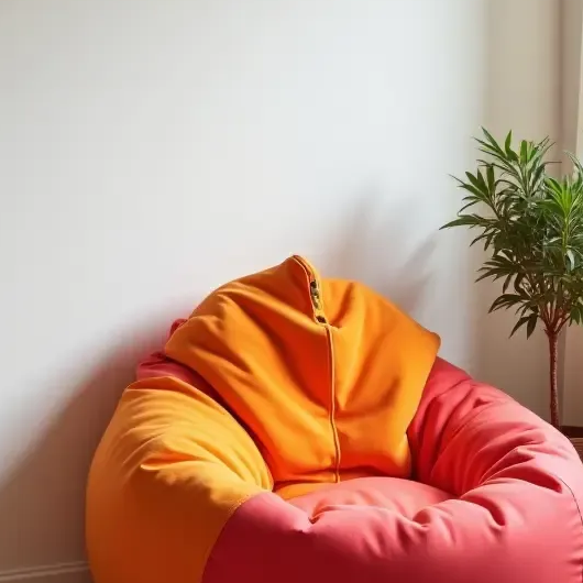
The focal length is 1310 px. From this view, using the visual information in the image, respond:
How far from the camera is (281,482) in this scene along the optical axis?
129 inches

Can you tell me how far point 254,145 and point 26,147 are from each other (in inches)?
24.9

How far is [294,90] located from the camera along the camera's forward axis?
359cm

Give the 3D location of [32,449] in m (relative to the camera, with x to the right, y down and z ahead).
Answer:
(-0.65, 0.39, 3.30)

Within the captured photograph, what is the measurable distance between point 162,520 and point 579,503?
0.95 meters

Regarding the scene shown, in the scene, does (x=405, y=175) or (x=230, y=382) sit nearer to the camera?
(x=230, y=382)

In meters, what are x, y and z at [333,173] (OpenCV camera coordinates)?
(0.12, -0.33, 3.67)

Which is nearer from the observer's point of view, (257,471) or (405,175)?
(257,471)

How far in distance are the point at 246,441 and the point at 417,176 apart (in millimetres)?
1034

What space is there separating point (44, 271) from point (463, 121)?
1346 millimetres

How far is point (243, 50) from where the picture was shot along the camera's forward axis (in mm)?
3514

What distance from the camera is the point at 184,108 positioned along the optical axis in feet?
11.3

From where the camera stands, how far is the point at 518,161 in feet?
12.0

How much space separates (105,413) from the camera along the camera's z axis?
339cm

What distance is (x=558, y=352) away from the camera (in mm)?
3971

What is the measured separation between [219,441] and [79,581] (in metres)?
0.59

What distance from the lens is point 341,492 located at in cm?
311

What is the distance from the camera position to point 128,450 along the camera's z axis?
9.76 feet

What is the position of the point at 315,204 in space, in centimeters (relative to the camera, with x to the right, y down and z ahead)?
(7, -24, 365)

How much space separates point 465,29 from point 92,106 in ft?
3.92
